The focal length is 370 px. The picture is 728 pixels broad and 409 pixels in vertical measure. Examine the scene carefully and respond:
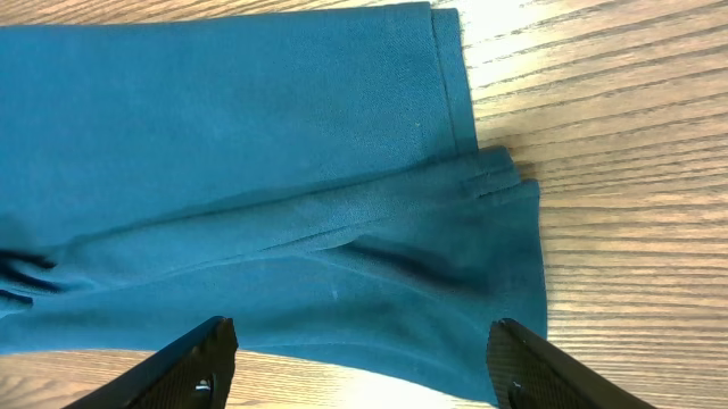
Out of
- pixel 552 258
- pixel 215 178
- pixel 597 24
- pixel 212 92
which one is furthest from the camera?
pixel 215 178

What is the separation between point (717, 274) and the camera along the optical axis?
7.68 inches

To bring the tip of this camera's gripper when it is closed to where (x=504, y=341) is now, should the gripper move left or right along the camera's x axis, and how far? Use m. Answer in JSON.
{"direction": "right", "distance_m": 0.034}

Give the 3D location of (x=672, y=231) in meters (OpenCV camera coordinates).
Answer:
(0.167, 0.015, 0.195)

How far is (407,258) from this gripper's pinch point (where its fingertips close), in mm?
148

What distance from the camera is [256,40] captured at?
0.742 ft

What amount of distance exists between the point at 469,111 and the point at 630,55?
0.263ft

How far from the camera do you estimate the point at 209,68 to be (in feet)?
0.779

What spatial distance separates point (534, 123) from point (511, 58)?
0.037 meters

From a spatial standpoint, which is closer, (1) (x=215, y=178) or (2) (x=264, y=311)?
(1) (x=215, y=178)

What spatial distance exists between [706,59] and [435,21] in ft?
0.426

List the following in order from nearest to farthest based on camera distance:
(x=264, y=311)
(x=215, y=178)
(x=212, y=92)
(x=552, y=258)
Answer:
(x=552, y=258), (x=212, y=92), (x=215, y=178), (x=264, y=311)

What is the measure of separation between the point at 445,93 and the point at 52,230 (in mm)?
347

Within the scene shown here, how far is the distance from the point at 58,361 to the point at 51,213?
0.186m

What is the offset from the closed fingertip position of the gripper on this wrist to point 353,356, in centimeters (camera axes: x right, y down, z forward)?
(-0.5, 7.9, 17.9)

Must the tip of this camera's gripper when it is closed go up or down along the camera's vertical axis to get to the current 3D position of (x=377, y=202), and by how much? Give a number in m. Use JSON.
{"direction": "up", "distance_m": 0.035}

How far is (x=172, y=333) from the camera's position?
12.54 inches

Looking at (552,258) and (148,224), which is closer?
(552,258)

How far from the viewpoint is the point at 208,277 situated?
0.955ft

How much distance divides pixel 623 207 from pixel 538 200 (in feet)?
0.142

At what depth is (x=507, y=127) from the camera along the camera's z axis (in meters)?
0.205

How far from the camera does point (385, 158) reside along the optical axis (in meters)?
0.227

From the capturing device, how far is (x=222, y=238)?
0.267 metres

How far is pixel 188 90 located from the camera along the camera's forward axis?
24.5cm

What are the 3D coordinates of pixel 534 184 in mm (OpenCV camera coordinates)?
(98, -10, 208)

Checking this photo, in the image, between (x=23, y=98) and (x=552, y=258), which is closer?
(x=552, y=258)

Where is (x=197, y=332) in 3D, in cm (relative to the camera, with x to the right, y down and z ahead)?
(-3.6, 2.9, 8.1)
